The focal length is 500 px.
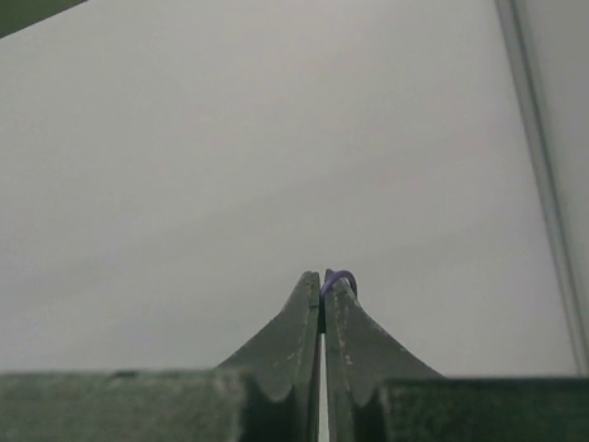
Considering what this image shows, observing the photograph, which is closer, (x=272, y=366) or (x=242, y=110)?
(x=272, y=366)

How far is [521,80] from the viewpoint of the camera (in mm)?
740

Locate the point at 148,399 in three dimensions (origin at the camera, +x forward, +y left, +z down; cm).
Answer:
(3.3, 1.0, 1.2)

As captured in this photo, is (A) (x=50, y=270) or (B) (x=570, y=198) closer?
(B) (x=570, y=198)

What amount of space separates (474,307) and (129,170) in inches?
25.56

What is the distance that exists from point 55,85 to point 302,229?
0.451 m

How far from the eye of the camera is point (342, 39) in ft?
2.404

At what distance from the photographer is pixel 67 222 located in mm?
863

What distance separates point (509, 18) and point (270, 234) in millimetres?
506

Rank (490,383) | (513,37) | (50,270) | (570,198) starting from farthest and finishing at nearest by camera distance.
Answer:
1. (50,270)
2. (570,198)
3. (513,37)
4. (490,383)

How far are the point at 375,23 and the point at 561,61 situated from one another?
269 millimetres

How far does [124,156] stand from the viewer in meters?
0.816

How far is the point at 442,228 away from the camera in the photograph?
0.830m

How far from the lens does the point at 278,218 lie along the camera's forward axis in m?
0.840

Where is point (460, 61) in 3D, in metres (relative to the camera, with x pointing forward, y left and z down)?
(0.733, -0.251, -0.242)

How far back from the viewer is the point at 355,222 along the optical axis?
0.834m

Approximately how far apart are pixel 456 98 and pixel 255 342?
2.430 ft

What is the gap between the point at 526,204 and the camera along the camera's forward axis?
80.6cm

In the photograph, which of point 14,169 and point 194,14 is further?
point 14,169

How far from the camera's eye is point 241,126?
0.786 m

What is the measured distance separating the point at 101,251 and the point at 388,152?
20.58 inches

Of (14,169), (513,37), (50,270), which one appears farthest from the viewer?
(50,270)

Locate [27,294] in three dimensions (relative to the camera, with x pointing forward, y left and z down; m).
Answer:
(0.921, 0.489, 0.135)
